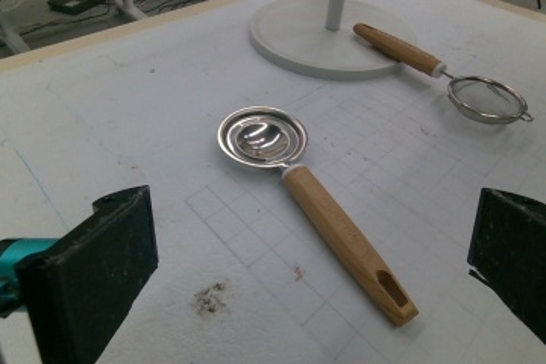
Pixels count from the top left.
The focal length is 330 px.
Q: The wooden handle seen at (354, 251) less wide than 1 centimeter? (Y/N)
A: N
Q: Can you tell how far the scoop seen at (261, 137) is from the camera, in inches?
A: 10.6 inches
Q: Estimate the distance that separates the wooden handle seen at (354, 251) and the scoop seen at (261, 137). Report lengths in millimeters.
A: 121 millimeters
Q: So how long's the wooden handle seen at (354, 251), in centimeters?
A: 12.1 centimeters
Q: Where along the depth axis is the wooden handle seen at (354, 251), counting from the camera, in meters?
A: 0.200 meters
